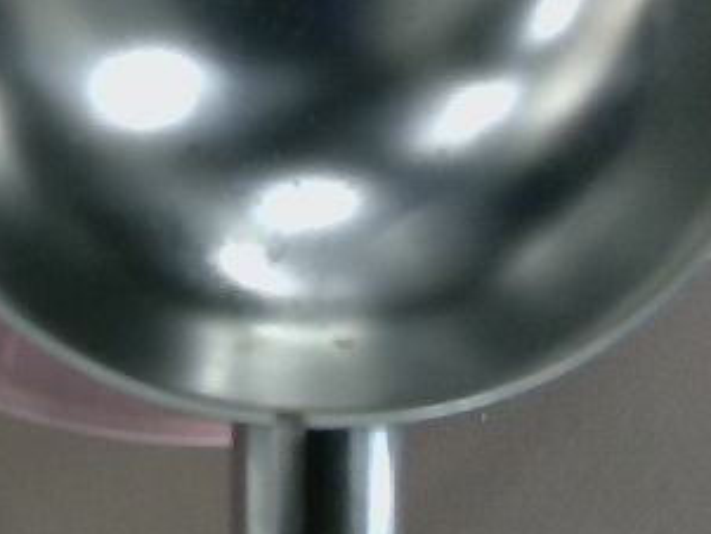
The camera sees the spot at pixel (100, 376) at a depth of 0.108 m.
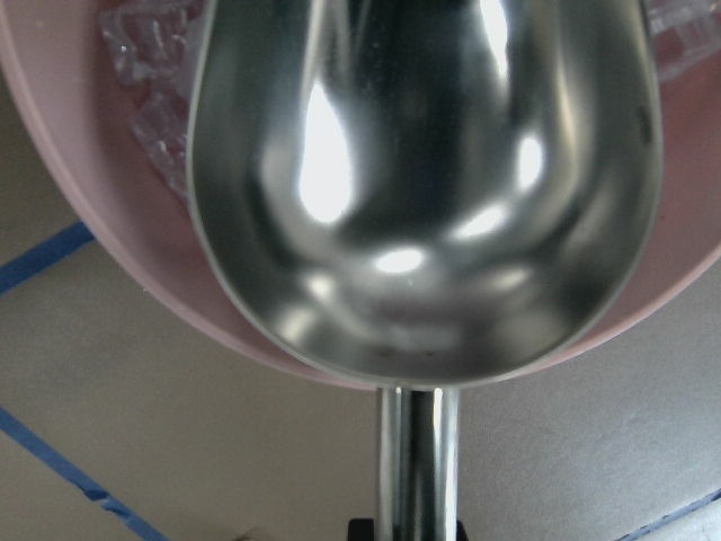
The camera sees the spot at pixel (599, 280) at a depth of 0.110 m.
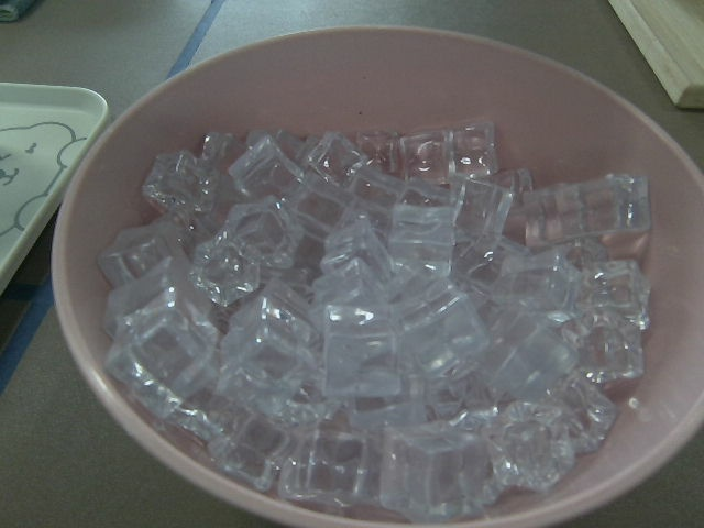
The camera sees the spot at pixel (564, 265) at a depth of 0.181 m.
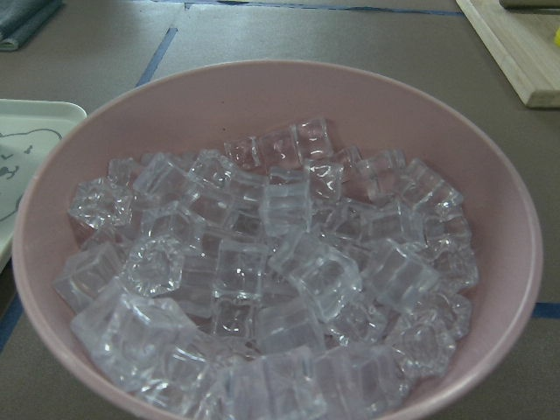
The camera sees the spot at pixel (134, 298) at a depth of 0.148 m.
